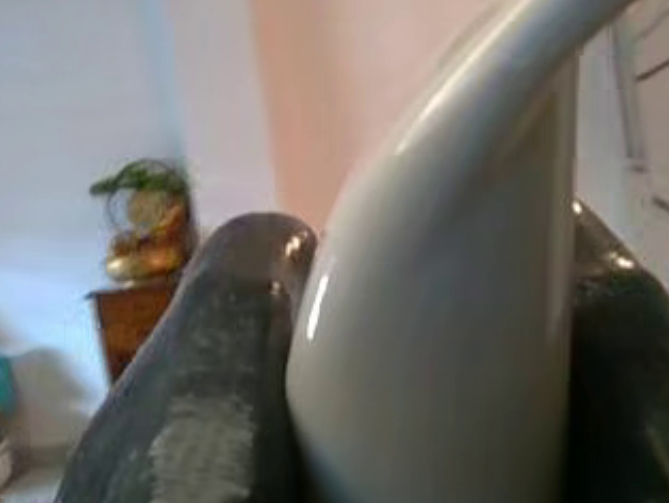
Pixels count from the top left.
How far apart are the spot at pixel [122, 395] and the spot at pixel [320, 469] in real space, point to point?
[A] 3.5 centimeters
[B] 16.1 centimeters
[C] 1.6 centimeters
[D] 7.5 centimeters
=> C
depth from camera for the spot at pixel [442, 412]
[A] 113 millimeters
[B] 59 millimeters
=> B
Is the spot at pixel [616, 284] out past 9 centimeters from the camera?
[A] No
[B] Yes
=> A
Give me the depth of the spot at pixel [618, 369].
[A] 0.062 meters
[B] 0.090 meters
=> A
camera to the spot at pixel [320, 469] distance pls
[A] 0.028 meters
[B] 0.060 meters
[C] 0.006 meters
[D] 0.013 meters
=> B
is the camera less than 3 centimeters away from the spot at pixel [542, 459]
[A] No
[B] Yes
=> A
